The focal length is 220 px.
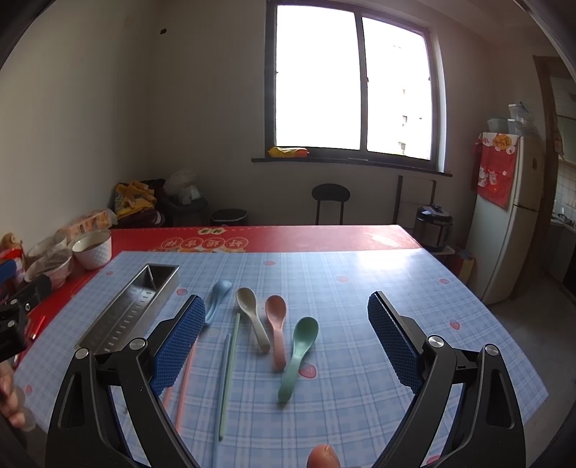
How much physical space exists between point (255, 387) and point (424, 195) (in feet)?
5.725

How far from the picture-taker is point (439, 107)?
126.1cm

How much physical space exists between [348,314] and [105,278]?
601mm

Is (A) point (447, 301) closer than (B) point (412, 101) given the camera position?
Yes

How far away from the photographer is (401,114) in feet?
4.485

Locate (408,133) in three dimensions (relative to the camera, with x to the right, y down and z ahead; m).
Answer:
(0.989, -0.842, 1.423)

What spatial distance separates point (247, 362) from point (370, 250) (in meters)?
0.466

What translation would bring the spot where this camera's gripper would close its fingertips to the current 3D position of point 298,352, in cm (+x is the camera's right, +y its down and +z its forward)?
(1.9, 12.3, 15.6)

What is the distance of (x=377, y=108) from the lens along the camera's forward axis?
135.3 cm

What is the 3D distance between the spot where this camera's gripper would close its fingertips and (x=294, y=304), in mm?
289

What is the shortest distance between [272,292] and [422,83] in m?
2.006

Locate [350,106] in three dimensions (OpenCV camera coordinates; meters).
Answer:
(0.477, -0.959, 1.350)

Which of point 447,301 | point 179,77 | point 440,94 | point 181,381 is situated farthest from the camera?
point 440,94

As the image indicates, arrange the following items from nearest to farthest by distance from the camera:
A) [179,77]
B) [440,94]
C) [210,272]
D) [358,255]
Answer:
1. [210,272]
2. [358,255]
3. [179,77]
4. [440,94]

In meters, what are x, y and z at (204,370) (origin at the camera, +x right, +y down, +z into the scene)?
(-0.113, 0.186, 0.262)

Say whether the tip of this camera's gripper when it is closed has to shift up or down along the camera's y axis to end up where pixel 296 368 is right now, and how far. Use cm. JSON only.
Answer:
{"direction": "down", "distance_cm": 13.2}

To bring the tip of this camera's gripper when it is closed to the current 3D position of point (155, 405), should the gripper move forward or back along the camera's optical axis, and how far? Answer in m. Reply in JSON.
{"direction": "back", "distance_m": 0.088}

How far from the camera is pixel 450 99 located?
1131mm

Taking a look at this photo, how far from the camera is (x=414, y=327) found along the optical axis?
7.6 centimetres

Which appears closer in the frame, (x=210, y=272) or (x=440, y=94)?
(x=210, y=272)

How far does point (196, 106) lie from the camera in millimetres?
1207

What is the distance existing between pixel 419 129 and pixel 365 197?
2.657ft

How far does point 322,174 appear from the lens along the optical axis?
140.6 cm

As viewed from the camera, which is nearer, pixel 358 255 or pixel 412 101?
pixel 358 255

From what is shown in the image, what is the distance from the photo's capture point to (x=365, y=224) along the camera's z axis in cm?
154.5

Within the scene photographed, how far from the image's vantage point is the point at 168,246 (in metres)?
0.632

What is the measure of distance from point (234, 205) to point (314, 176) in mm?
567
